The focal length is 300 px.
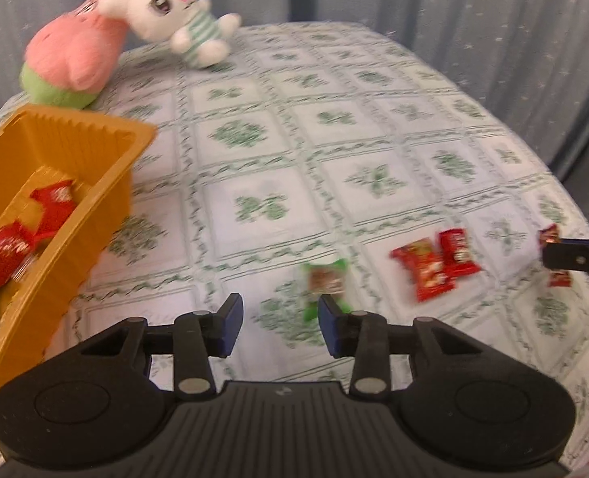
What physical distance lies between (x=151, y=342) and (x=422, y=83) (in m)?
0.437

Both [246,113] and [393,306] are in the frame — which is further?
[246,113]

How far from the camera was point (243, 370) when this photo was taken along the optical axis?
0.160 metres

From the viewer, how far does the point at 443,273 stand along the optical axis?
18.4cm

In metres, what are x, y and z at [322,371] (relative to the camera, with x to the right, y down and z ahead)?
(0.016, 0.077, 0.162)

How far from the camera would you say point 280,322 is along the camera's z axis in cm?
17.8

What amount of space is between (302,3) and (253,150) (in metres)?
0.520

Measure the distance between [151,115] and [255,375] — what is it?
0.928ft

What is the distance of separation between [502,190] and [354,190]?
0.555 ft

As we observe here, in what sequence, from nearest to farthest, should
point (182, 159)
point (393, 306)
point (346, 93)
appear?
point (393, 306)
point (182, 159)
point (346, 93)

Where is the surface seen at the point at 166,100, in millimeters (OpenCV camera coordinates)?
(-149, -161, 303)

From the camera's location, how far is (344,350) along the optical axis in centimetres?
9.8

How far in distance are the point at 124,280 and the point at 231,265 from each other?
3.05 inches

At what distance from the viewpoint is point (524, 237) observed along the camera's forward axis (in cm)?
22.3

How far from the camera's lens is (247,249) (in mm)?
204

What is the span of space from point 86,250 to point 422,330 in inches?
7.68

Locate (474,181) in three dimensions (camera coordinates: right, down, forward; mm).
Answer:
(179, -56, 257)

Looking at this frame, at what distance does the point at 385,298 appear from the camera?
0.189m

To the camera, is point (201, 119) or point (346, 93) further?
point (346, 93)

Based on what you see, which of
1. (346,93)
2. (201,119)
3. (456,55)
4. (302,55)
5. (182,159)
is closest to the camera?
(182,159)

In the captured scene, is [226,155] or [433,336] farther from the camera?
[226,155]

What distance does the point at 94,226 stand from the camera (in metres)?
0.162

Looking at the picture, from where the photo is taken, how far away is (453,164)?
268mm
